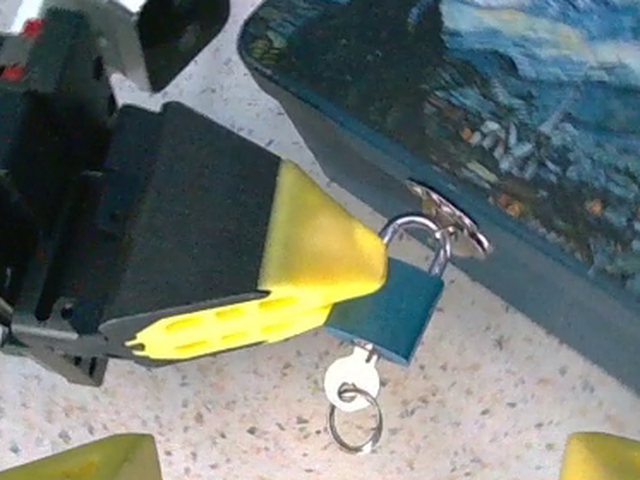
> Suppose a fan blew on the tin seen at (621, 57) from the side that faces away from the centre of the picture. Which way would it get pushed, left or right?
A. left B. right
A
> After flipping this image so left swaps with right, is the tin seen at (621, 57) on the left or right?
A. right B. left
B
